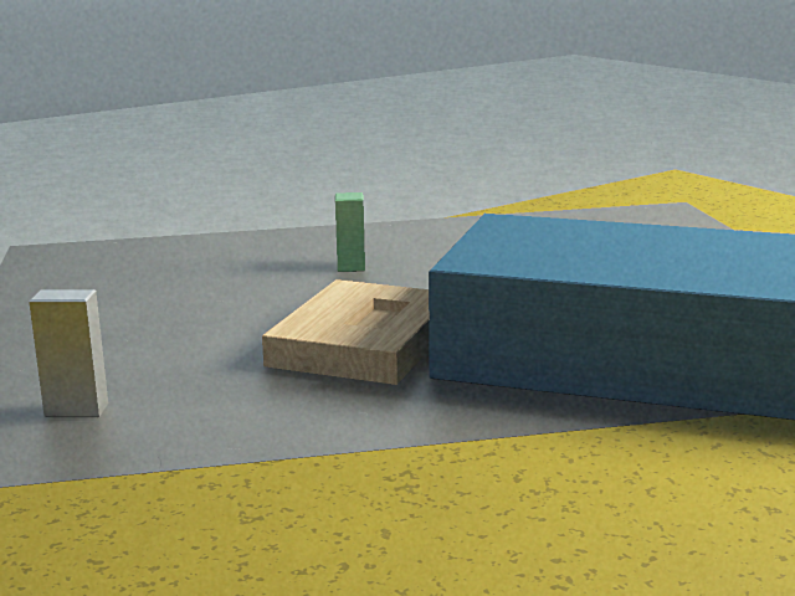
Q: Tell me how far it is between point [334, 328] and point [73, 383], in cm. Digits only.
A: 14.1
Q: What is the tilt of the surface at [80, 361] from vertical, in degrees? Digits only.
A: 0
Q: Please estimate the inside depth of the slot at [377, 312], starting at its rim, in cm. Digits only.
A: 0.7
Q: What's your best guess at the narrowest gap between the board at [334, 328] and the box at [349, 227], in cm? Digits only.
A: 6.9
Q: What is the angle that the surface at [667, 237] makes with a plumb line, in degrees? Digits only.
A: 90
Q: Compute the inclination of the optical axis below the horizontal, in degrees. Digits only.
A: 19
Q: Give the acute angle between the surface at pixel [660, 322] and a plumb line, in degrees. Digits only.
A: 0
